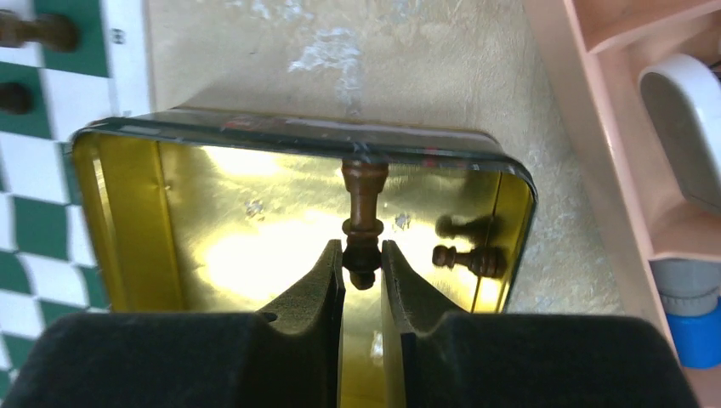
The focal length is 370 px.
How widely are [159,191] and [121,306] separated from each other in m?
0.057

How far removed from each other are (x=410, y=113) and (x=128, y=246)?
14.3cm

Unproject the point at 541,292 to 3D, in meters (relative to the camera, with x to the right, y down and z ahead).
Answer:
(0.092, 0.044, 0.194)

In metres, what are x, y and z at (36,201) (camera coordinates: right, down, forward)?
(-0.192, -0.005, 0.212)

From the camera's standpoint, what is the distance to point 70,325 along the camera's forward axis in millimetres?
34

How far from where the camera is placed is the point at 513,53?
154 millimetres

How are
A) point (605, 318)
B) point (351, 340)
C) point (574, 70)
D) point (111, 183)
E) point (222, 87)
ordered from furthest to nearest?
point (351, 340) → point (222, 87) → point (111, 183) → point (574, 70) → point (605, 318)

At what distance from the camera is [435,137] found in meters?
0.154

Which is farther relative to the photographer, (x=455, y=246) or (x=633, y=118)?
(x=455, y=246)

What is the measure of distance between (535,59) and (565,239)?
87 mm

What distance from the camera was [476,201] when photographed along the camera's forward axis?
0.176 meters

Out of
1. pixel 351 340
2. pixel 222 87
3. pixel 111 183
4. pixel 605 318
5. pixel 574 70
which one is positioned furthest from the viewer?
pixel 351 340

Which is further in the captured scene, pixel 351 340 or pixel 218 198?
pixel 351 340

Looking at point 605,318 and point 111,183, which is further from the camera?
point 111,183

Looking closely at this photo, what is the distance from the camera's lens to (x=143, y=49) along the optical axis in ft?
0.564

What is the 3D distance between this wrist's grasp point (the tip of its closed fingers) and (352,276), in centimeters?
1.6

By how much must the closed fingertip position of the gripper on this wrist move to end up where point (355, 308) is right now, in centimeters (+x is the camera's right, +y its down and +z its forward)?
(-0.5, 4.1, 5.9)

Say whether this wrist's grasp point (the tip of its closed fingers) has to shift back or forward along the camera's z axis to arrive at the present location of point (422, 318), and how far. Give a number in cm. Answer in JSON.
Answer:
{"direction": "back", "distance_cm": 7.6}

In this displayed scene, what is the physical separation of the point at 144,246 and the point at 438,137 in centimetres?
14.9

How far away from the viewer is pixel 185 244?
20.6cm

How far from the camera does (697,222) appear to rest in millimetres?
132

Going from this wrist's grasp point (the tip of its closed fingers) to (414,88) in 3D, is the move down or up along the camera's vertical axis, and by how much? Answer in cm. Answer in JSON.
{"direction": "up", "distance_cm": 6.9}

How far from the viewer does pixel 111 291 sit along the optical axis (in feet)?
0.540

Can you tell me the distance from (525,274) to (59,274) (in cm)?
27.9

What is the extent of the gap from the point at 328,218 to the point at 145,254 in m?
0.092

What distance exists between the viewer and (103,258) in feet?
0.512

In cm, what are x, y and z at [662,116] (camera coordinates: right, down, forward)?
(9.8, -3.1, 12.1)
